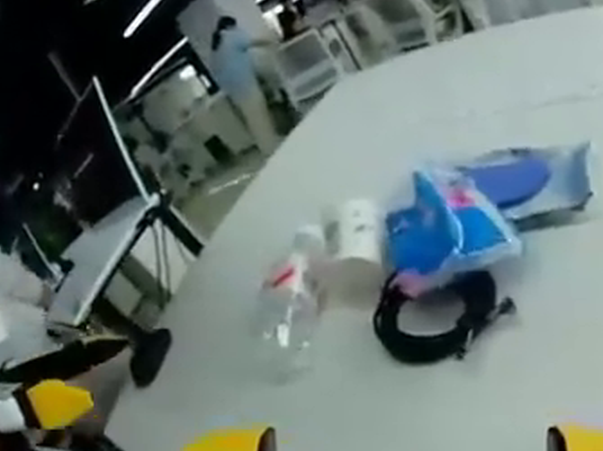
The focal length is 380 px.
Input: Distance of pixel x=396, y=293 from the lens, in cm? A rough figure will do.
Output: 34
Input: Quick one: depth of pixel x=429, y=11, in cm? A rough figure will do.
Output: 241
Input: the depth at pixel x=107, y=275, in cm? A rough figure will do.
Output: 55
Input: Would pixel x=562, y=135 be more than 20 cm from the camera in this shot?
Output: Yes
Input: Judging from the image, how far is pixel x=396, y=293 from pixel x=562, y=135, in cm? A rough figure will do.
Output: 29
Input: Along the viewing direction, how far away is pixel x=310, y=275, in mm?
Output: 394
